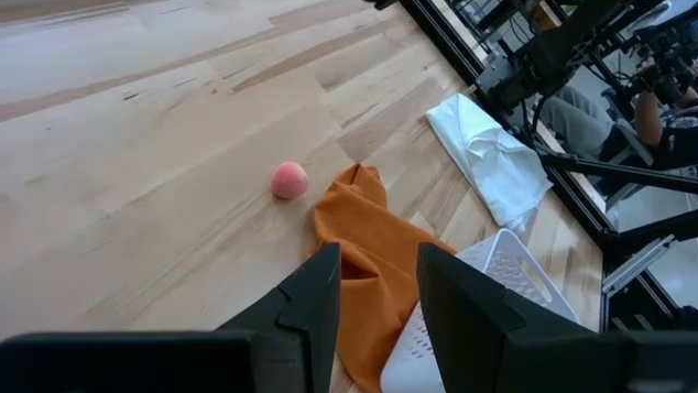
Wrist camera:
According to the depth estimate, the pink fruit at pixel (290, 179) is 12.6 in from the camera.
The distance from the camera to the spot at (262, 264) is 11.7 in.
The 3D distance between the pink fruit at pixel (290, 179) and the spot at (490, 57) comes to 24.5 in.
